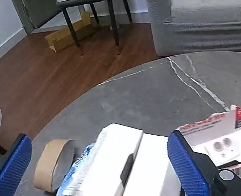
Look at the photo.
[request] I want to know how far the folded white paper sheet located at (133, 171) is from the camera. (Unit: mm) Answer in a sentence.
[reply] The camera is separated from the folded white paper sheet located at (133, 171) by 155 mm.
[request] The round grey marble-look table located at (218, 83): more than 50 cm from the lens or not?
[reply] No.
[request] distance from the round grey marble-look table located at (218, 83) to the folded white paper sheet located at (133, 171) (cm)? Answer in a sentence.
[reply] The Euclidean distance from the round grey marble-look table located at (218, 83) to the folded white paper sheet located at (133, 171) measures 18.1 cm.
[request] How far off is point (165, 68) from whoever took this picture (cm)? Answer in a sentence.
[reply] Measured from the camera, point (165, 68) is 31.2 cm away.
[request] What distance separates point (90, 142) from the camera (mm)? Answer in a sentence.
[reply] The estimated depth of point (90, 142) from the camera is 241 mm.
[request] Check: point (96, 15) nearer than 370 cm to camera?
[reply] Yes.
